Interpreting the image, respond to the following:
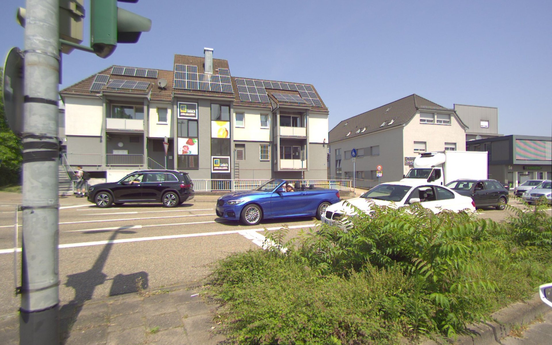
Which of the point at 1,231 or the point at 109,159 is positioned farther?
the point at 109,159

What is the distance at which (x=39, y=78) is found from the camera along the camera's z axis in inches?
76.7

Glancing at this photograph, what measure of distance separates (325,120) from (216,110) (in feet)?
38.2

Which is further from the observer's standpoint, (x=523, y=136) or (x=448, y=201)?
(x=523, y=136)

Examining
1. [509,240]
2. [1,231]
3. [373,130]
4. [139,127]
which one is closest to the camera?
[509,240]

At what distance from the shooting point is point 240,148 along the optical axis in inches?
1104

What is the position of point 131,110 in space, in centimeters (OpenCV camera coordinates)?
(-1292, -546, 2500)

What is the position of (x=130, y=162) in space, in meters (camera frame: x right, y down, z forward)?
(-12.96, -1.03, 24.79)

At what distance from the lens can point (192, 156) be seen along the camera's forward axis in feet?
86.7

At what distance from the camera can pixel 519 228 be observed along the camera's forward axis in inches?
184

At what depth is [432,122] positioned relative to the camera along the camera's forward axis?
3516 centimetres

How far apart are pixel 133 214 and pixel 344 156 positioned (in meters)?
39.4

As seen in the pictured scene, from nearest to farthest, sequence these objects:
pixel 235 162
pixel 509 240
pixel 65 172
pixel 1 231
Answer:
pixel 509 240 → pixel 1 231 → pixel 65 172 → pixel 235 162

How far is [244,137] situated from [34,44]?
26215 millimetres

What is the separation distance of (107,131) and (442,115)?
37.5 metres

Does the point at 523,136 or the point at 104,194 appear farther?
the point at 523,136

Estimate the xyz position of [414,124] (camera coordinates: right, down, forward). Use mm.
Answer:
(16588, -5799, 34339)

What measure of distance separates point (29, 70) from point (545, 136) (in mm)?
54807

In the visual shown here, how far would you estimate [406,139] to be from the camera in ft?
111

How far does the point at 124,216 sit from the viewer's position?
9297 millimetres

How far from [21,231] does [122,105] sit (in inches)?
824

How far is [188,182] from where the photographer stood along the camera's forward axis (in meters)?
13.0

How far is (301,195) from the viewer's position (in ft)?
30.1
